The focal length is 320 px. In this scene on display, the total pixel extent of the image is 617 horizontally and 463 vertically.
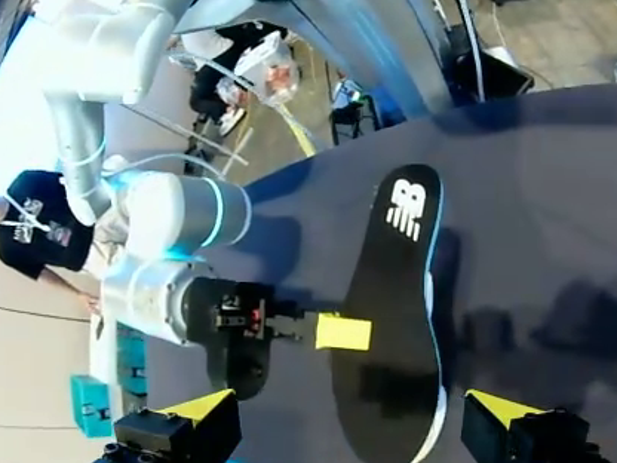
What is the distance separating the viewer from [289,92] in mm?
2042

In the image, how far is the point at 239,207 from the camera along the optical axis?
0.45 metres

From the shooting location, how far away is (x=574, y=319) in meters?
0.29

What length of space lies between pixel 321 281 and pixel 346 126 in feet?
2.72

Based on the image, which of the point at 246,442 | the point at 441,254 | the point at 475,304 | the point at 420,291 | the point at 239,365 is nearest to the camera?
the point at 420,291

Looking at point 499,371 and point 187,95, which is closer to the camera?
point 499,371

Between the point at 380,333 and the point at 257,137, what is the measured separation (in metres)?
2.10

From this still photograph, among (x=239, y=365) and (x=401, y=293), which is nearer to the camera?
(x=401, y=293)

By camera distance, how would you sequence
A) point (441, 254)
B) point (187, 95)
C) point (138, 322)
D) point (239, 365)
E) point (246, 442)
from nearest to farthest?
point (239, 365)
point (138, 322)
point (441, 254)
point (246, 442)
point (187, 95)

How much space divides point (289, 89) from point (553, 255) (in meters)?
2.04

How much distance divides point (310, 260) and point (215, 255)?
29.6 cm

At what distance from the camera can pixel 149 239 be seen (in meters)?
0.36

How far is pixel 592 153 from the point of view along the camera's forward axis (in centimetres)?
32.2

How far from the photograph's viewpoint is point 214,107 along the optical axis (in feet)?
7.73

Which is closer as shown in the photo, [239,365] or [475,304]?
[239,365]

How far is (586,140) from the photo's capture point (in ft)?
1.09

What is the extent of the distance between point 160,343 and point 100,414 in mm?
873

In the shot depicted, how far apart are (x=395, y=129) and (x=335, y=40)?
0.35 m

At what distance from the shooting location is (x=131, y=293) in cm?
32.8

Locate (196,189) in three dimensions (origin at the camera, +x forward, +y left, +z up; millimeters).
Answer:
(390, 146, 58)

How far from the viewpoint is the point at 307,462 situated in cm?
45.6

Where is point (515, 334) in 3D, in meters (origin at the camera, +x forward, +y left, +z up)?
(0.336, -0.275, -0.131)

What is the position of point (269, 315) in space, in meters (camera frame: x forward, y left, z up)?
(0.253, 0.034, -0.069)
